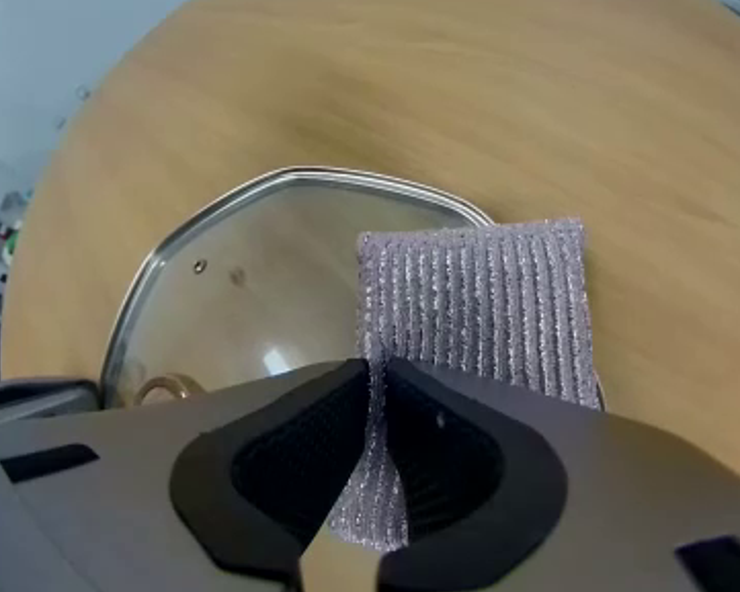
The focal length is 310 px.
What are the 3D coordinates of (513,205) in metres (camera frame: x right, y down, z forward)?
(0.080, -0.047, 0.156)

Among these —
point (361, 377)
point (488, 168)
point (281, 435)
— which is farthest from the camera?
point (488, 168)

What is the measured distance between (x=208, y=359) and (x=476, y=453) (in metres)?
0.167

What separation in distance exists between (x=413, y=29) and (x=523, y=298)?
0.248m

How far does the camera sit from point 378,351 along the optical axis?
0.121 m

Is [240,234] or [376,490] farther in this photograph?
[240,234]

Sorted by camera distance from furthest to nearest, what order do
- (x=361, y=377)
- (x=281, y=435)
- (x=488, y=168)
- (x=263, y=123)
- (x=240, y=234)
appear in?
(x=263, y=123) → (x=240, y=234) → (x=488, y=168) → (x=361, y=377) → (x=281, y=435)

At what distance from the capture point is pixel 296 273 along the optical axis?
0.589 ft

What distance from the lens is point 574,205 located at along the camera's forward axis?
14.7 centimetres

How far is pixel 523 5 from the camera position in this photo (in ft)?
0.586

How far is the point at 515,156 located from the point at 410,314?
0.397 feet

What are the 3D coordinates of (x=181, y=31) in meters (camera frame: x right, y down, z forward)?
(-0.303, -0.388, 0.319)

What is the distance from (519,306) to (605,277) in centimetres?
7.1

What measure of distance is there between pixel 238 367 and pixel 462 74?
248mm

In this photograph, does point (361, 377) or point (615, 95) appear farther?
point (615, 95)

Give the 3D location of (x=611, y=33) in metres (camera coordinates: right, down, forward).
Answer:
(0.205, -0.202, 0.153)

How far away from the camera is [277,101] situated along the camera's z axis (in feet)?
0.719

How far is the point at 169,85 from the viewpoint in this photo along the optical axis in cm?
27.7

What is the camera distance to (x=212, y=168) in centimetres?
22.0

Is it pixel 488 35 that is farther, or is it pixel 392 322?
pixel 488 35

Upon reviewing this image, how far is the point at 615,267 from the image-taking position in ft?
0.448

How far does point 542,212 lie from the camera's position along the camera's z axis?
0.151m

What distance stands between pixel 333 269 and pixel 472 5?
0.890 ft
